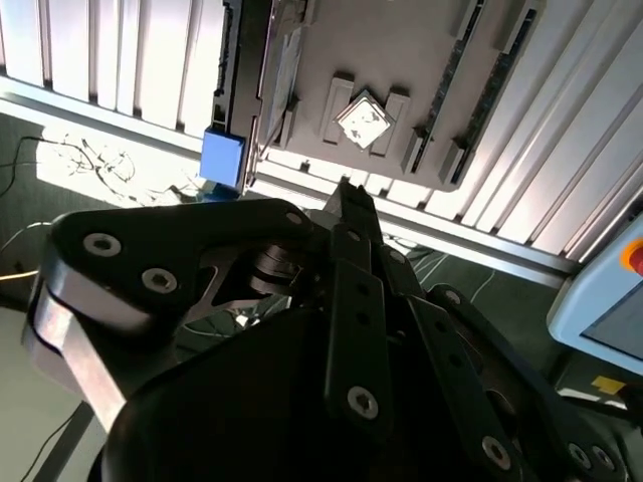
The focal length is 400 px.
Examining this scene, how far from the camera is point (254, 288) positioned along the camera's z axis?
0.117 meters

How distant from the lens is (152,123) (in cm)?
36.3

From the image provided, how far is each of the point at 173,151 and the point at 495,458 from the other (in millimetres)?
372

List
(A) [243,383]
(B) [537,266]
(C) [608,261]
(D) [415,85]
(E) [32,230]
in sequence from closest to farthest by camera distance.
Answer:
(A) [243,383]
(D) [415,85]
(C) [608,261]
(B) [537,266]
(E) [32,230]

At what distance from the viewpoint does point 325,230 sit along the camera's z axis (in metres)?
0.124

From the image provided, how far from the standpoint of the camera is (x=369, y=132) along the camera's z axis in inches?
13.12

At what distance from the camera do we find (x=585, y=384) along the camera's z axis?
158.5 centimetres

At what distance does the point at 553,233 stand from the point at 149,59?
16.15 inches

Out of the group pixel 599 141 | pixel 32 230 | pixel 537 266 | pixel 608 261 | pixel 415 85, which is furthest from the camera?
pixel 32 230

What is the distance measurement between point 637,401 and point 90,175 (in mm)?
2223

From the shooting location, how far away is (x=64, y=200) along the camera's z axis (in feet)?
4.520

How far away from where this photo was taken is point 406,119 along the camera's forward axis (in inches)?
13.23

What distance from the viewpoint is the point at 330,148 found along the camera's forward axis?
35.0 cm

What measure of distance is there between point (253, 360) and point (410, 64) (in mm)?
302

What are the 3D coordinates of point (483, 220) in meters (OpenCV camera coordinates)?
(0.162, -0.018, 0.393)

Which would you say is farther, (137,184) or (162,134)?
(137,184)

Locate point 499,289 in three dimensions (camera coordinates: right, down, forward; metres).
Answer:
(0.678, 0.192, 1.493)

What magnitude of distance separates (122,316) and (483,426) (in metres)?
0.069

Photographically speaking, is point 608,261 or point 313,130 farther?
point 608,261

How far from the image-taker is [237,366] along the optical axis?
0.071 m

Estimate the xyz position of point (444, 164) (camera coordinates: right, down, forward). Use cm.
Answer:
(10.9, -6.6, 34.8)

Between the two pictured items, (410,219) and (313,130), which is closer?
(313,130)

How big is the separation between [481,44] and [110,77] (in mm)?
310
